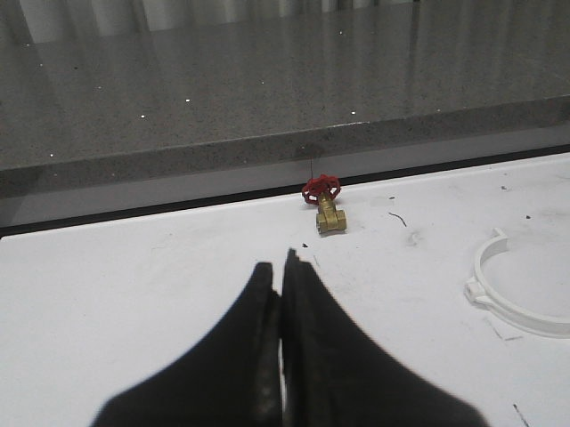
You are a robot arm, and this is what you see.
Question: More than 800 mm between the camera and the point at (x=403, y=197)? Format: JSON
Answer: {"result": false}

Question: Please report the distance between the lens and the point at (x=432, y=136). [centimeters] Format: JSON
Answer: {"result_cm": 59.2}

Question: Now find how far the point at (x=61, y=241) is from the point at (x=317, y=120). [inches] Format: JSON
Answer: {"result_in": 14.4}

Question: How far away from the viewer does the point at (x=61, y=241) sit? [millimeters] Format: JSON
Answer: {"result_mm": 563}

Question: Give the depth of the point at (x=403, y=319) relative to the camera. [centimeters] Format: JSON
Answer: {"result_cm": 41.9}

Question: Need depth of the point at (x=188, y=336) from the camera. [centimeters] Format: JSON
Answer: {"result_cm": 42.4}

